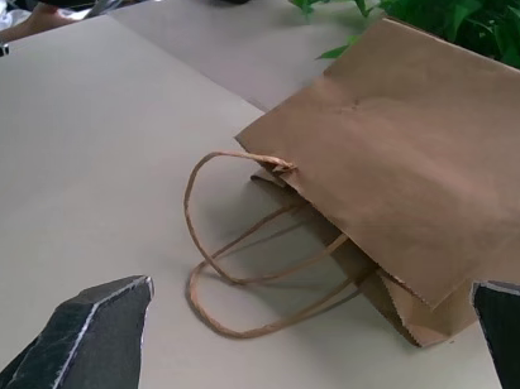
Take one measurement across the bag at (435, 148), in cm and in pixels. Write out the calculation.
Real size ≈ 17.2 cm
Opposite edges: (374, 303), (473, 53)
Size in pixels = √((473 − 374)² + (303 − 53)²) = 269 px
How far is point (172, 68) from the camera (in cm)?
54.6
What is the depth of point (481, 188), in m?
0.263
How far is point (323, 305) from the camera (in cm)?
30.0
